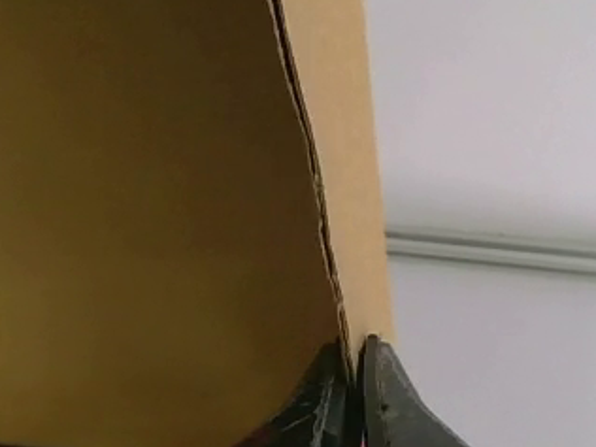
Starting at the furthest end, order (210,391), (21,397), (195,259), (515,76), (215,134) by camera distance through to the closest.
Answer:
(515,76) → (21,397) → (210,391) → (195,259) → (215,134)

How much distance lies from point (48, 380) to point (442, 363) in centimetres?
55.1

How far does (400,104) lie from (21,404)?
1.650 ft

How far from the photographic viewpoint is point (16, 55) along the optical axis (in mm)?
159

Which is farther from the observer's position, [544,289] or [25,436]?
[544,289]

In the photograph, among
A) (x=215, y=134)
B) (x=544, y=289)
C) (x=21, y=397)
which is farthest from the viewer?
(x=544, y=289)

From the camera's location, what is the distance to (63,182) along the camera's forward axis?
0.179 metres

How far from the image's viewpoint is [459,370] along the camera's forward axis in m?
0.719

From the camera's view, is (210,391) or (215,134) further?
(210,391)

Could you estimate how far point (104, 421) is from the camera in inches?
9.37

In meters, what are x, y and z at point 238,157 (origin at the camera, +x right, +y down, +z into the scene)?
(-0.013, -0.014, 0.164)

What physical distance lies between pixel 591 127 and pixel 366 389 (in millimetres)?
590

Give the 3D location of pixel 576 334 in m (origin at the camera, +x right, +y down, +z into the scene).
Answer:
(0.281, 0.112, 0.717)

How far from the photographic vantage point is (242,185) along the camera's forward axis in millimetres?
169

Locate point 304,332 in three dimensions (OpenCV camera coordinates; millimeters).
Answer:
(2, 29, 198)

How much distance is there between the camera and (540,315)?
0.740 m

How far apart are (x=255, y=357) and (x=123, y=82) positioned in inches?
3.37

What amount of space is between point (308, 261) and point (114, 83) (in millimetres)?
60

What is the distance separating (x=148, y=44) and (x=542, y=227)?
67.8 cm

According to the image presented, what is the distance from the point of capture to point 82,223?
18.7 cm

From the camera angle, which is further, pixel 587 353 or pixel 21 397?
pixel 587 353

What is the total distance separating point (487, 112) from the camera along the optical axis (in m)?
0.659

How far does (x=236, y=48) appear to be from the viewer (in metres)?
0.147
